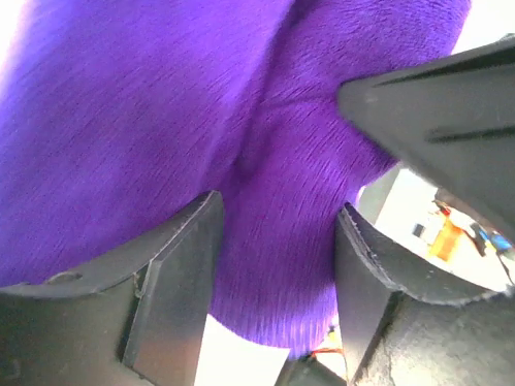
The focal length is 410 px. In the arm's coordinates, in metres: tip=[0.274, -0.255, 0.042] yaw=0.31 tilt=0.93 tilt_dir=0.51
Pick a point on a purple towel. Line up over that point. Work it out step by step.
Purple towel: pixel (191, 41)
Going straight down, the gripper lands at: (273, 204)
Gap right in the picture ≈ -0.007 m
Gap up in the picture ≈ 0.060 m
Picture right, in the arm's axes = (cos(yaw), sin(yaw)) = (cos(0.31), sin(0.31)) = (0.952, 0.305)
Picture up, in the arm's axes = (-sin(yaw), cos(yaw)) = (-0.305, 0.952)
Move = gap right × picture right + gap up × picture up = -0.007 × (0.952, 0.305) + 0.060 × (-0.305, 0.952) = (-0.025, 0.055) m
Target = tip + move = (0.274, -0.255) + (-0.025, 0.055) = (0.249, -0.200) m
Length of the move = √((-0.025)² + 0.055²) = 0.060 m
Lined up before moving (within 0.02 m)? 0.060 ≥ 0.02, so no
